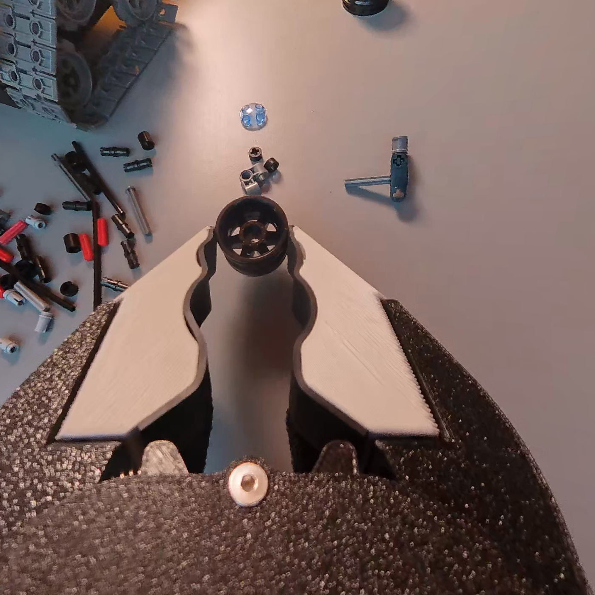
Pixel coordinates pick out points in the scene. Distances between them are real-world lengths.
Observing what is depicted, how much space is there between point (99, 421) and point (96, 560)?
0.079 ft

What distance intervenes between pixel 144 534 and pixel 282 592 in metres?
0.019

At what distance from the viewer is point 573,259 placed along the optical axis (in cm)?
17.3

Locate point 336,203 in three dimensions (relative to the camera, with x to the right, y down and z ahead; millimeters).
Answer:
(19, -52, 180)

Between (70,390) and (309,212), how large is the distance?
13.9 cm

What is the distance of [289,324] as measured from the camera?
16.3 cm

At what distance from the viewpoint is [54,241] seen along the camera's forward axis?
0.562 feet

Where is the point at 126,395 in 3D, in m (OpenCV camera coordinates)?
(-0.035, 0.019, 0.068)

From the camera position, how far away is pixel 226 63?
0.205m

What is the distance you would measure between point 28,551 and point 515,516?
2.76 inches

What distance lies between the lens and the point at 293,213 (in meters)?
0.178

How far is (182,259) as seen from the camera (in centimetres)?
10.9

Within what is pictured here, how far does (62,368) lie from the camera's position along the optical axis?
7.1cm

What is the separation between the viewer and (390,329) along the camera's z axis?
9.1 centimetres

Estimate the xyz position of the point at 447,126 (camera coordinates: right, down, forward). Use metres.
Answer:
(0.081, -0.097, 0.192)

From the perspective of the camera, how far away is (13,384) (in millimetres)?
152

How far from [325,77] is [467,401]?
7.97 inches

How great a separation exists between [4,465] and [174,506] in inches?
1.27
